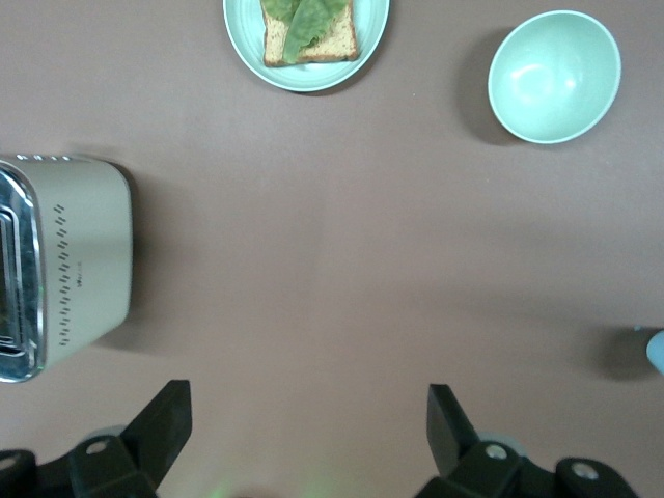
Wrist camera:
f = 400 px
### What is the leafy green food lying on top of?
It's lying on a slice of bread.

### Taking depth into account, what's the distance between the point at (123,446) and the pale green bowl at pixel (554,77) (centimeters)? Use a full sentence.
The estimated distance from the pale green bowl at pixel (554,77) to the point at (123,446) is 54 cm.

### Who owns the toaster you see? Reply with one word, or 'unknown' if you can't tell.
Unknown

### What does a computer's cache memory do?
It keeps frequently used data close to the processor so it can be fetched faster.

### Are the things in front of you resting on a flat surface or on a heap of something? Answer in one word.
Flat

